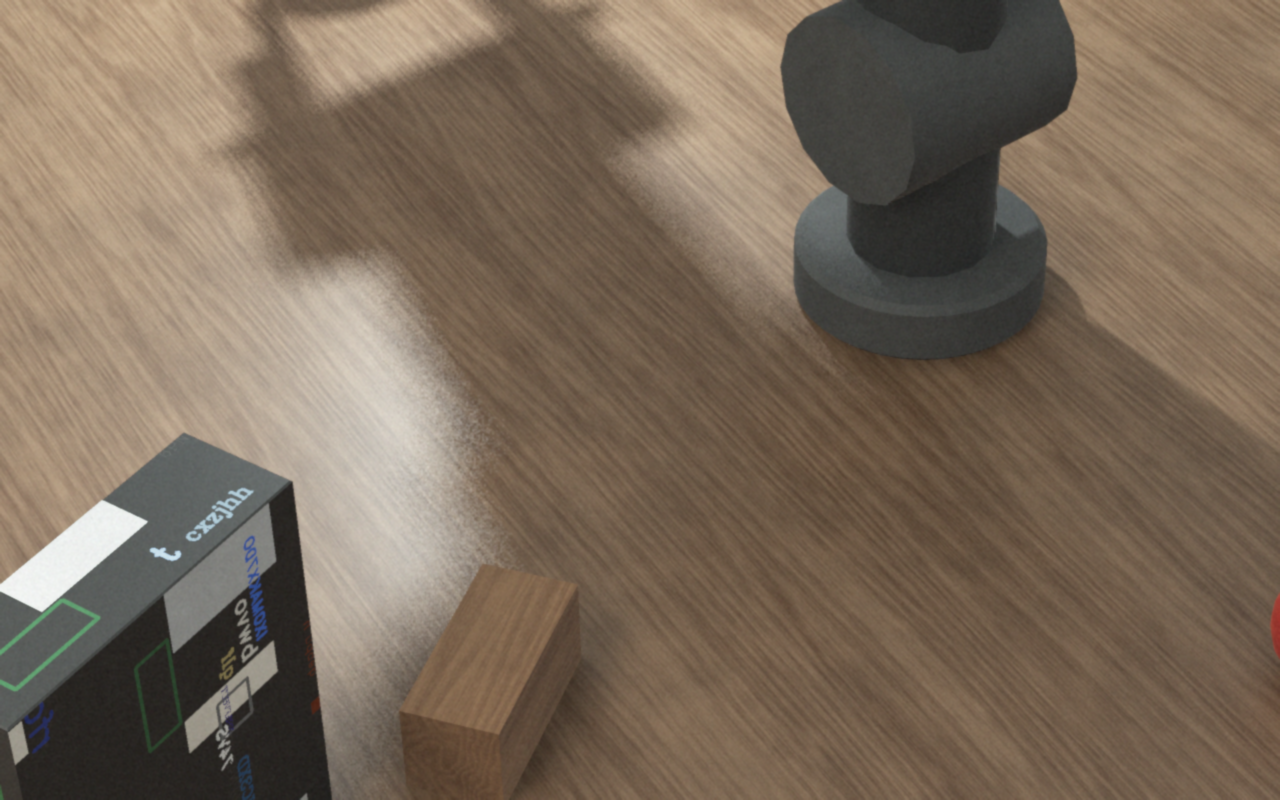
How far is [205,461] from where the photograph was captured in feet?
3.901

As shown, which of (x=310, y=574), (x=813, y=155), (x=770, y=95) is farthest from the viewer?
(x=770, y=95)

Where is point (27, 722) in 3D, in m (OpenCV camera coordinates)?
(-0.220, 0.116, 1.085)

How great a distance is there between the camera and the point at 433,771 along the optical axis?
1.307 meters

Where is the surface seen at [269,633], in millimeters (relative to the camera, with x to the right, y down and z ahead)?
(-148, 93, 1204)

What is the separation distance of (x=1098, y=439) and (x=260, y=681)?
48.0cm

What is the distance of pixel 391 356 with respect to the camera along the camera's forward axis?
155.3 cm

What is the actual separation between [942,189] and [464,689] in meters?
0.382

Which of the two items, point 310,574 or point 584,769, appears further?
point 310,574

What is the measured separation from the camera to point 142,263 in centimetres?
161.9

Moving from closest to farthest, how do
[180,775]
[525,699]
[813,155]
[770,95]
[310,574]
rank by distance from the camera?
1. [180,775]
2. [525,699]
3. [310,574]
4. [813,155]
5. [770,95]

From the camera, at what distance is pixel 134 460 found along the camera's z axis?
1493mm

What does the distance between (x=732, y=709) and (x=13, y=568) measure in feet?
1.162

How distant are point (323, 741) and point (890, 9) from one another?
0.452m

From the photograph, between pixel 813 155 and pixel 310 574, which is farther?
pixel 813 155

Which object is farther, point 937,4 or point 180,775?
point 937,4

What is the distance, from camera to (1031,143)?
66.51 inches

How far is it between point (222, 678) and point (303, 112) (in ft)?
1.997

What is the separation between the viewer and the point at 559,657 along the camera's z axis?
1.343 metres

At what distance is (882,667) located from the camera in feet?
4.493

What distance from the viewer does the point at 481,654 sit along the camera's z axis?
1315 millimetres

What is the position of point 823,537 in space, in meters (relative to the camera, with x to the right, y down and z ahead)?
(0.088, 0.066, 1.438)

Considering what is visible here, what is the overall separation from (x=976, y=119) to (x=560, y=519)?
280 mm
